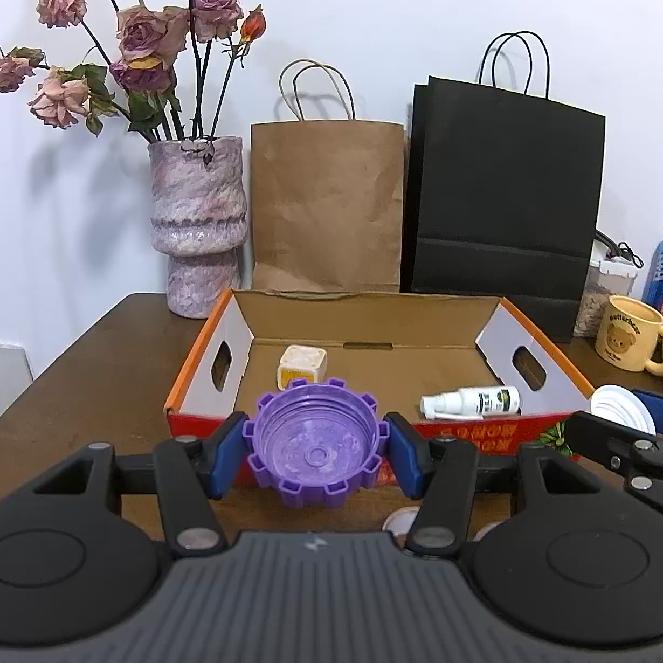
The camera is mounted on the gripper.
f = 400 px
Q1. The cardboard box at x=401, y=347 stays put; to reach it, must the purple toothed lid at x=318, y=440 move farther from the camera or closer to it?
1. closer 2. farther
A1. 2

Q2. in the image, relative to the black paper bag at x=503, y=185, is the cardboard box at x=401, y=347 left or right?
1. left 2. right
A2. 1

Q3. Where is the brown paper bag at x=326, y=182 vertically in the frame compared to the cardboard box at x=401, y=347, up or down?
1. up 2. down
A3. 1

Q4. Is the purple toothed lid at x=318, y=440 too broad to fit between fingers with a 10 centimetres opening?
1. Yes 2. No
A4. 2

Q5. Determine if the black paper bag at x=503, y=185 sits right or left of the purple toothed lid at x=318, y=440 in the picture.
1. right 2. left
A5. 1

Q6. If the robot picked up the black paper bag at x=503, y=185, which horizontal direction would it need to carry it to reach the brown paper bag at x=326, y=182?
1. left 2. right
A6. 1

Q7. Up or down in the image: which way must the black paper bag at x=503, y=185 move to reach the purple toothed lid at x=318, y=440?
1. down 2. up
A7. 1

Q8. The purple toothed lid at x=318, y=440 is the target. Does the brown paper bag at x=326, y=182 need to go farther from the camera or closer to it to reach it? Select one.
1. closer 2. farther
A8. 1

